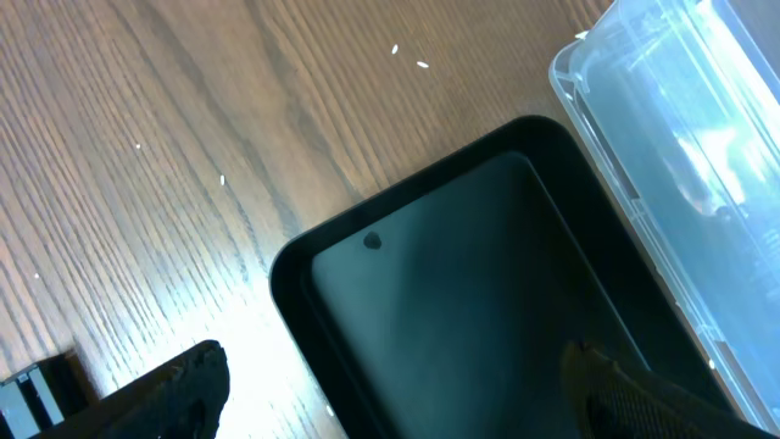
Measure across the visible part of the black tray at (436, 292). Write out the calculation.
Physical span ≈ 19.7 cm
Edge pixels: (338, 418), (639, 256)
Apparent span = √((639 - 338)² + (418 - 256)²) = 342 px
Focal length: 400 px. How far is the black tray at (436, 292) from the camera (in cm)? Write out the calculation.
Depth = focal length · physical span / apparent span = 400 · 19.7 / 342 = 23.0 cm
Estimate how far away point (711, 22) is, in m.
0.28
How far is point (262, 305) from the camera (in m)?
0.25
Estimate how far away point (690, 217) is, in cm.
26.5
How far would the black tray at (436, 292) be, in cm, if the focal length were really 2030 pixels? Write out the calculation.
Depth = focal length · physical span / apparent span = 2030 · 19.7 / 342 = 116.9 cm
